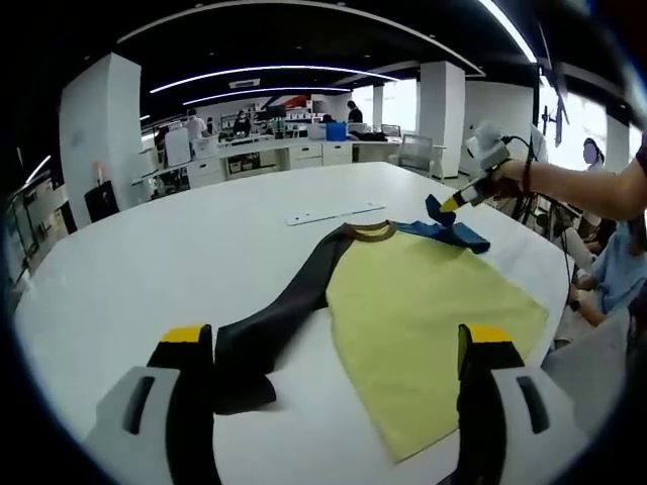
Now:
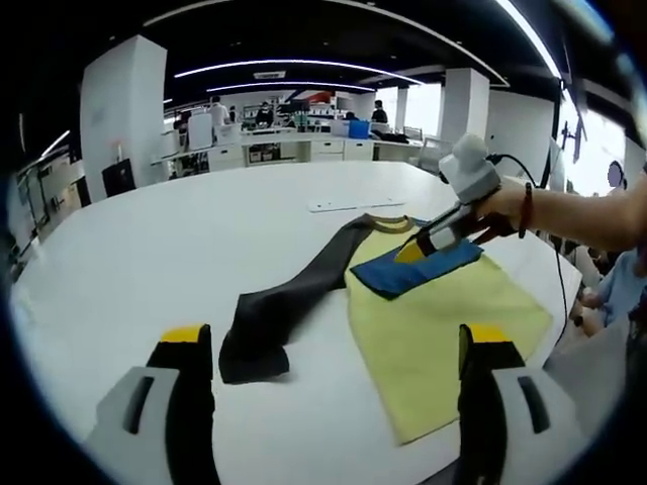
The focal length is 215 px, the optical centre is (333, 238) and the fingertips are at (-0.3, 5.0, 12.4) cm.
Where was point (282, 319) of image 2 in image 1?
[266, 347]
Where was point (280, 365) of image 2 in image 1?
[267, 394]
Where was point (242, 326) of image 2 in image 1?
[224, 361]
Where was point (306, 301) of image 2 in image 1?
[289, 325]
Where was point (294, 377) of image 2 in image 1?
[282, 405]
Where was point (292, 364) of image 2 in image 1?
[279, 392]
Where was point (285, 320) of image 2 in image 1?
[269, 348]
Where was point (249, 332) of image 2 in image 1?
[232, 366]
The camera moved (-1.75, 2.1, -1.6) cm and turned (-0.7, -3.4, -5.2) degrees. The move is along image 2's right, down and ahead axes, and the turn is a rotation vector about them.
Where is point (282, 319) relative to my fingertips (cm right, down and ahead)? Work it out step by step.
Same point in image 1: (266, 347)
Lens distortion: too large to triangulate
Depth: about 23.6 cm
Right of the camera: about -6.0 cm
Down from the camera: about 9.6 cm
From the fingertips = (right, down, depth) - fingertips = (-6.0, 9.6, 23.6) - (-0.3, 5.0, 12.4) = (-5.7, 4.6, 11.2) cm
Would the fingertips close on that exact spot? no
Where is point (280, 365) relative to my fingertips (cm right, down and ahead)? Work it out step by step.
Same point in image 1: (267, 394)
Lens distortion: too large to triangulate
Depth: about 20.7 cm
Right of the camera: about -6.0 cm
Down from the camera: about 14.4 cm
From the fingertips = (right, down, depth) - fingertips = (-6.0, 14.4, 20.7) - (-0.3, 5.0, 12.4) = (-5.7, 9.4, 8.3) cm
Would the fingertips close on that exact spot? no
